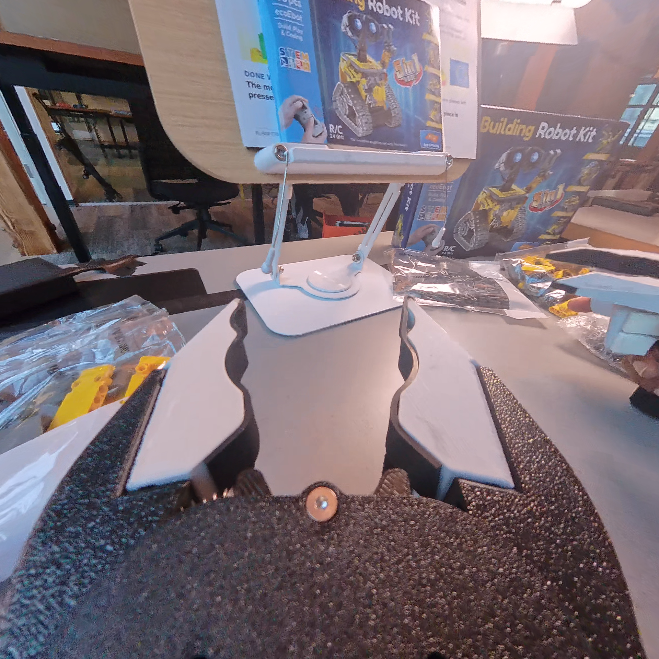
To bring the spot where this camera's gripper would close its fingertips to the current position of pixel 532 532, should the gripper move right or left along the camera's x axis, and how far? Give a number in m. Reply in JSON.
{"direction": "right", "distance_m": 0.038}

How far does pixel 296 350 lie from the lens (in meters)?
0.280

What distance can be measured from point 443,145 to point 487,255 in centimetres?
31.3

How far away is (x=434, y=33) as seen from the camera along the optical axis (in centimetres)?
27.0

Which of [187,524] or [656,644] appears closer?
[187,524]

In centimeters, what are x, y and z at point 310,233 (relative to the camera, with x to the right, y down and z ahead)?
(-15.7, -80.5, 232.1)

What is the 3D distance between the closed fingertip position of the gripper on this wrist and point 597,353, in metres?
0.333

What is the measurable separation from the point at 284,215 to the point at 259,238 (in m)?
1.883

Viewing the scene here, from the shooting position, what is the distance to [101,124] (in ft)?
12.757

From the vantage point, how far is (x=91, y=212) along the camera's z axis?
266.5cm

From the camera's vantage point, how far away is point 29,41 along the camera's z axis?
90.2 centimetres

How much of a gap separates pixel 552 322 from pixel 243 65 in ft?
1.419

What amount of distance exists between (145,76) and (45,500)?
1646 millimetres

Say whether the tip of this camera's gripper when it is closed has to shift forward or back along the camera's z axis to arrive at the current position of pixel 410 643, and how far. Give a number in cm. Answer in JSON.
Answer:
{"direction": "back", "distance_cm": 11.5}

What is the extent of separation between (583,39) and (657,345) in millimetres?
587

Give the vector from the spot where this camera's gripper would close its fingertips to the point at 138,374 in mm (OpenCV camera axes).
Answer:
(-140, 47, 49)

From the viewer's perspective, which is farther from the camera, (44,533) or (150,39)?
(150,39)

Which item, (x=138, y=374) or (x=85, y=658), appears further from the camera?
(x=138, y=374)

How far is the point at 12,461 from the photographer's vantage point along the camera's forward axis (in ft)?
0.470

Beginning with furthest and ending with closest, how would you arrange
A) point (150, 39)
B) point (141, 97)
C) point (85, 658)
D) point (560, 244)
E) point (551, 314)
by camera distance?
point (141, 97) → point (560, 244) → point (551, 314) → point (150, 39) → point (85, 658)

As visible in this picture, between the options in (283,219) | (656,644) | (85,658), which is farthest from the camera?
(283,219)

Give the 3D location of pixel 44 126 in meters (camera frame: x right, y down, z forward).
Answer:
(-2.499, -1.777, 2.424)

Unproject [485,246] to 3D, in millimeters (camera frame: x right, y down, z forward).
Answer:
(297, -157, 527)

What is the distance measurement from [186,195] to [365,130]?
6.613 ft

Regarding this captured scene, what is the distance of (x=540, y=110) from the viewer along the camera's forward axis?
500 millimetres

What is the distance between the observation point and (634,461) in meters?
0.209

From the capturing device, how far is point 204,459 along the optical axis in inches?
2.49
